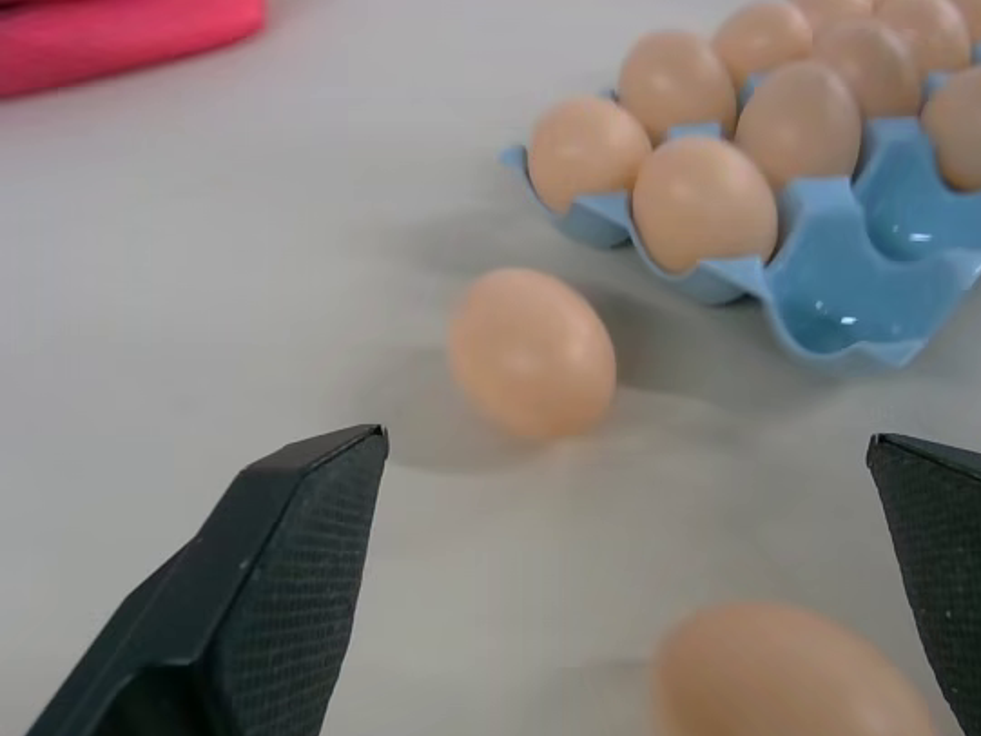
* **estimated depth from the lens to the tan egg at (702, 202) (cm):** 19.8
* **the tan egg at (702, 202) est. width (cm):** 3.9
